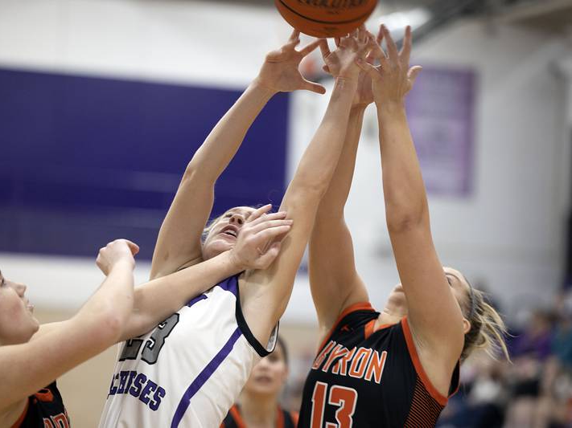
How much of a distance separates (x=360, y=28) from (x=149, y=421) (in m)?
1.59

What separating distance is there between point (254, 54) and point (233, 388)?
12836 mm

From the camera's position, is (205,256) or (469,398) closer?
(205,256)

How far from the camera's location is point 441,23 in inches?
523

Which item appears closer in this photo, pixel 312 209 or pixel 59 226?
pixel 312 209

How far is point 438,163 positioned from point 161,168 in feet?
17.5

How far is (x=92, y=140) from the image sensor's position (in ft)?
47.1

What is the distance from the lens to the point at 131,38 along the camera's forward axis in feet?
47.5

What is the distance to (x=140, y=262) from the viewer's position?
1250 cm

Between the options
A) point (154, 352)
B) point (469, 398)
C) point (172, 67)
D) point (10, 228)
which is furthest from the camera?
point (172, 67)

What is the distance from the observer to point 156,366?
2448mm

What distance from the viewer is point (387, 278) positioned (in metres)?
14.6

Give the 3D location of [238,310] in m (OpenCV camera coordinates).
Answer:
(-0.16, 0.32, 2.52)

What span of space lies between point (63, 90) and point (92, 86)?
531mm

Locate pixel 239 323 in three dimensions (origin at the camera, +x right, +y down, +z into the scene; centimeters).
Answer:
(-15, 35, 250)

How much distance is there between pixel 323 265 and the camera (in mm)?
3138

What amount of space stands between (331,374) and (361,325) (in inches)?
10.6

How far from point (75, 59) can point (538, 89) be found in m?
9.33

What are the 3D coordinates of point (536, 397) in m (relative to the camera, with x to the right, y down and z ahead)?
(2.82, 2.08, 8.73)

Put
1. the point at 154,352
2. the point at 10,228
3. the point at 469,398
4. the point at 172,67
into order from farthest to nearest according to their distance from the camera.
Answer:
the point at 172,67, the point at 10,228, the point at 469,398, the point at 154,352

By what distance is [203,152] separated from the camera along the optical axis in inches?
114

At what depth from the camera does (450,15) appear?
13.2 m

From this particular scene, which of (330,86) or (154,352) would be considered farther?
(330,86)
